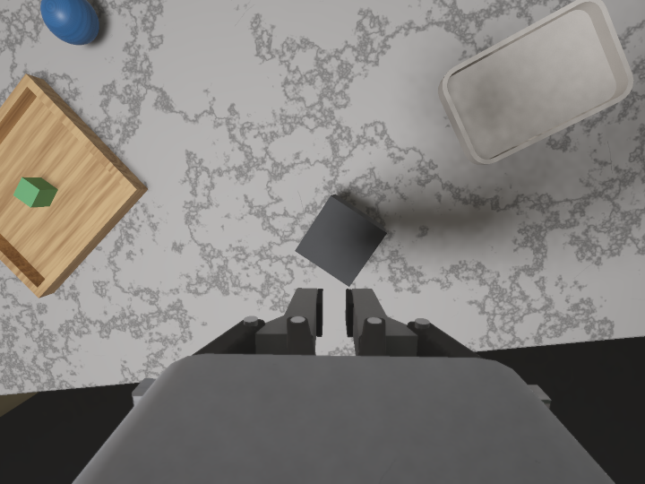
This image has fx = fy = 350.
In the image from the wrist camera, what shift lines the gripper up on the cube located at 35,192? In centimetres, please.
left 24.8, up 3.5
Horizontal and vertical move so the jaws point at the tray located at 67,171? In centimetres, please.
left 23.1, up 5.2
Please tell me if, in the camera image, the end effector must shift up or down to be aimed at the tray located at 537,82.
up
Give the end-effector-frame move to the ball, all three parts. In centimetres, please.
left 19.2, up 16.1, forward 13.9
